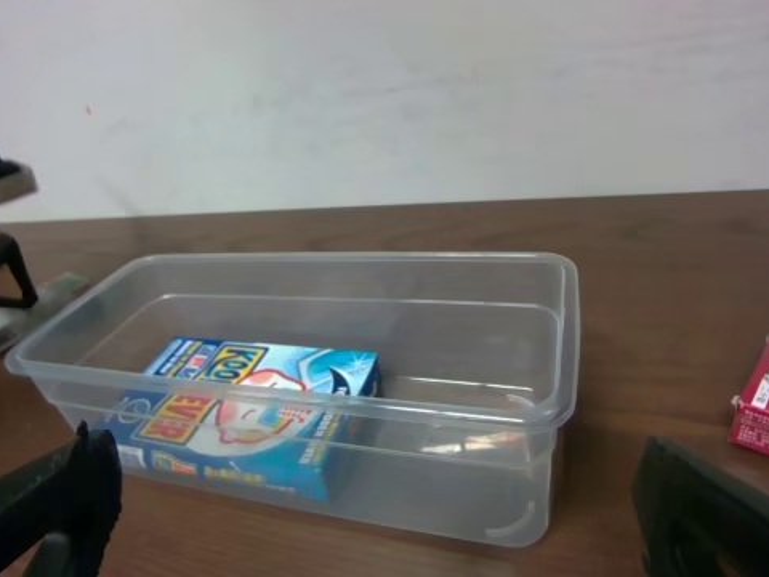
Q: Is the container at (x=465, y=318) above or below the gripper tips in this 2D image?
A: In the 2D image, the container at (x=465, y=318) is above the gripper tips.
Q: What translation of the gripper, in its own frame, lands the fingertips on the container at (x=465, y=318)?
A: It's 2.2 inches right, 3.4 inches down and 8.8 inches forward in the gripper's frame.
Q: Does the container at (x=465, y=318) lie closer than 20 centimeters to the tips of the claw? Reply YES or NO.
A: NO.
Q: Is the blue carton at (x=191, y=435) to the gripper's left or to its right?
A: Confirmed: left.
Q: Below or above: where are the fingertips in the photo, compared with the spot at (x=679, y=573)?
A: In the photo, the fingertips are above the spot at (x=679, y=573).
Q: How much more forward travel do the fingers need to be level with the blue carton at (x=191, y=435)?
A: It's 6.3 inches.
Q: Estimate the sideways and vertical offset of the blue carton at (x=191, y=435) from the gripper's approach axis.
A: It's 4.2 inches left and 5.0 inches down.
